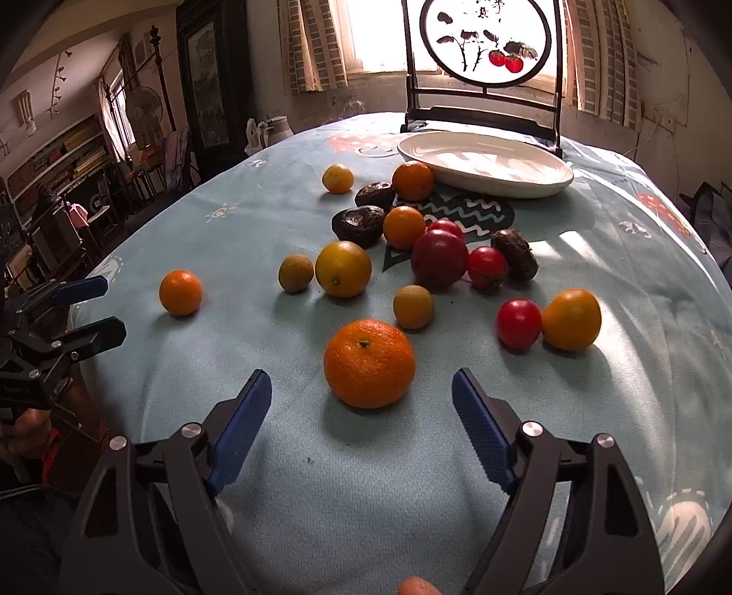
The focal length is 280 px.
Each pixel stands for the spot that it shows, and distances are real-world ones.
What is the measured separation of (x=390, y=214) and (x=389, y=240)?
0.021 metres

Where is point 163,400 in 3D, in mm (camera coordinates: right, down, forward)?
(-120, 61, 130)

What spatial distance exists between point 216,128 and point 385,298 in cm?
184.7

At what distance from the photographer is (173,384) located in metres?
0.139

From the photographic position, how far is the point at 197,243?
28.7 cm

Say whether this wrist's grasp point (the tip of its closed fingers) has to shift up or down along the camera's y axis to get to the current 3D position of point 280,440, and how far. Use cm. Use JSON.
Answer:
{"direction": "down", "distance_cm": 2.9}

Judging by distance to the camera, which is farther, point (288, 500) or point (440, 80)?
point (440, 80)

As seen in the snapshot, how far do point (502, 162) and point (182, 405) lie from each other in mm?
492

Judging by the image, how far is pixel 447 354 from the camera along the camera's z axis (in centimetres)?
15.4

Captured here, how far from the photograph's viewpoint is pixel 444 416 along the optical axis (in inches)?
4.99

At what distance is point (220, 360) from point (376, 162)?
0.366 metres

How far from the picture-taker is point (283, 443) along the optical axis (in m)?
0.113

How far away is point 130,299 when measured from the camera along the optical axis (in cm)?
21.9

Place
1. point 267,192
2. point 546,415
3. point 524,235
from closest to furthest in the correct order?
point 546,415, point 524,235, point 267,192

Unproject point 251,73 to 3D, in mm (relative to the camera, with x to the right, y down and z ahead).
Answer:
(-674, -1364, 1193)

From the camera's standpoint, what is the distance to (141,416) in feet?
0.398

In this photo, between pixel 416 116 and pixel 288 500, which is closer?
pixel 288 500

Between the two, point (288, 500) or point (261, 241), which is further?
point (261, 241)

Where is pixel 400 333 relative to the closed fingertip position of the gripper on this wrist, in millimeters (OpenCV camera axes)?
(17, -19, 5)

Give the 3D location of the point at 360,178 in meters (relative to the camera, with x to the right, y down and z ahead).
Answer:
(-0.004, -0.163, 0.357)

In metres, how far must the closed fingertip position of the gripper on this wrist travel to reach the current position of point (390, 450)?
0.038

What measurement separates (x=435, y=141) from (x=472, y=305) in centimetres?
36.4

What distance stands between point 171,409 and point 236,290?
4.58 inches

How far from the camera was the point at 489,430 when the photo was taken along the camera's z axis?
0.245 feet

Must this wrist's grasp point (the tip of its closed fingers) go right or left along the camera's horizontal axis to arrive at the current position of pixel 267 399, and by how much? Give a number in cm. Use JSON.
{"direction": "left", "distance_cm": 4.3}

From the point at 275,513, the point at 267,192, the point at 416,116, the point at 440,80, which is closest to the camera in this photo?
the point at 275,513

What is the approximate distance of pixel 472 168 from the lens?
13.69 inches
